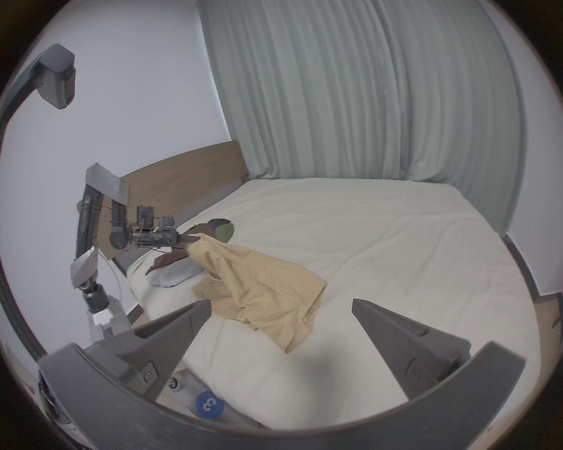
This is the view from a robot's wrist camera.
The real-world distance between point (211,155) and point (227,177) is approximately 26.9 centimetres.
Of point (382,99) and point (227,177), the one nearer the lens is point (382,99).
distance from point (199,215) to point (164,126) is roughly 79.8 centimetres
Seen from the camera, point (211,155) lies at a depth of 123.3 centimetres.
Point (295,220) appears at a camera distance of 76.2 centimetres.
Point (199,215) sits 107.2 centimetres from the camera.
Comparing how far point (164,126) and point (267,143) are from the camera, the farther is point (267,143).
The estimated distance from point (382,99) to point (295,220) is 109.3 centimetres.
